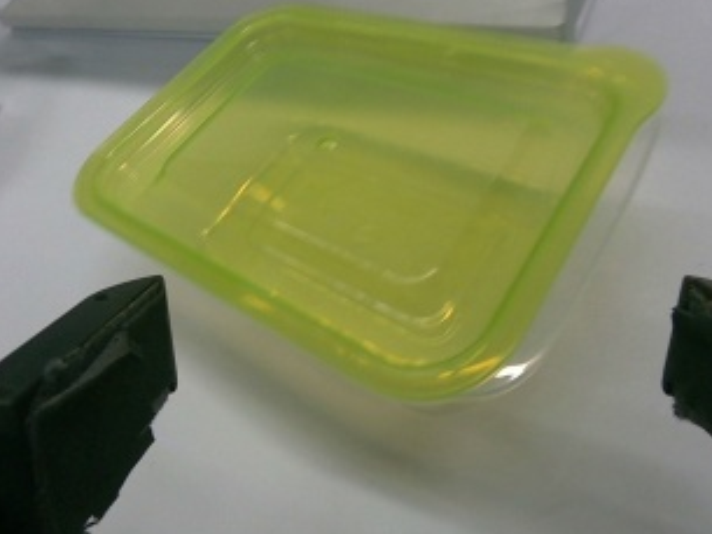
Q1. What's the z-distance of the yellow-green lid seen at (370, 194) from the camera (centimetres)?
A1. Approximately 19.5 centimetres

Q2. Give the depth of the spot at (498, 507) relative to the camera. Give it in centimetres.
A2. Approximately 13.0 centimetres

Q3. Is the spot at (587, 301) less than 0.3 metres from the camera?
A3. Yes

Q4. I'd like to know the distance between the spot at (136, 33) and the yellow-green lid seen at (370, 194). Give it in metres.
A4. Approximately 0.217 metres

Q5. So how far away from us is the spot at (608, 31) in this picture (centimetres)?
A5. Approximately 20.9 centimetres

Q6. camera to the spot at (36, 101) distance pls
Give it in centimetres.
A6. Approximately 30.8 centimetres

